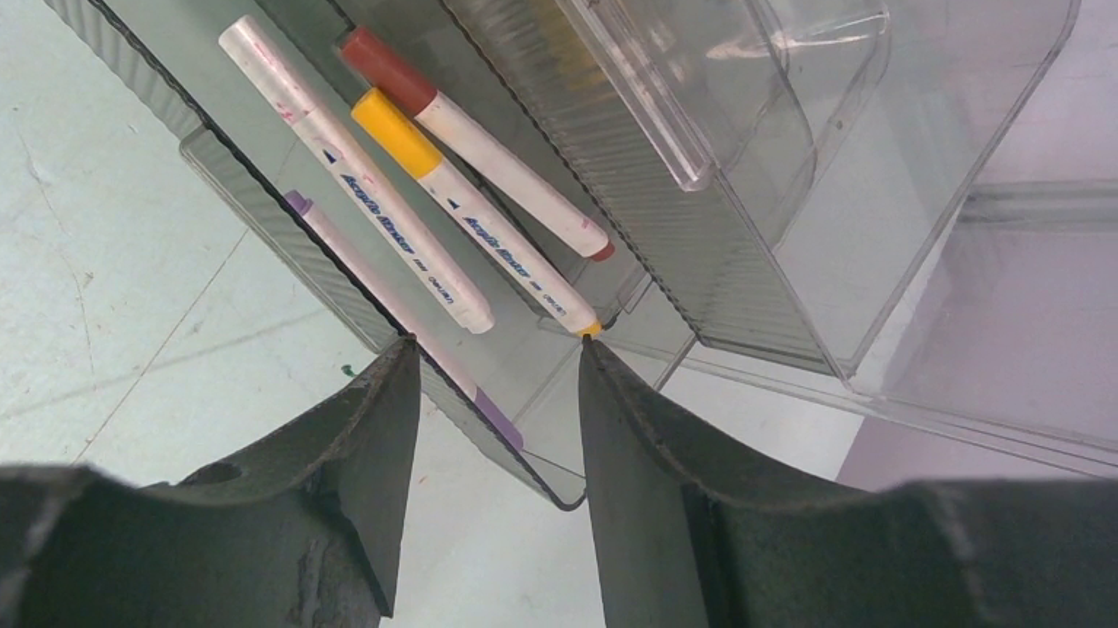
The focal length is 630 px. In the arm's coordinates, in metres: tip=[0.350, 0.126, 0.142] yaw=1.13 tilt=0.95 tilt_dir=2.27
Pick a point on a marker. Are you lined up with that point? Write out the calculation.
Marker: pixel (244, 41)
Where the gripper would land if it went straight down: (339, 302)
Error right in the image ≈ -0.047 m
Error up in the image ≈ 0.081 m
Image right, in the arm's axes = (cos(yaw), sin(yaw)) = (cos(1.13), sin(1.13)) = (0.427, 0.904)
Image up, in the arm's axes = (-sin(yaw), cos(yaw)) = (-0.904, 0.427)
Move = error right × image right + error up × image up = -0.047 × (0.427, 0.904) + 0.081 × (-0.904, 0.427) = (-0.093, -0.008) m
Goal = tip + move = (0.350, 0.126) + (-0.093, -0.008) = (0.257, 0.118) m
Length of the move = √((-0.093)² + (-0.008)²) = 0.093 m
Lined up (within 0.02 m)? 0.093 ≥ 0.02, so no
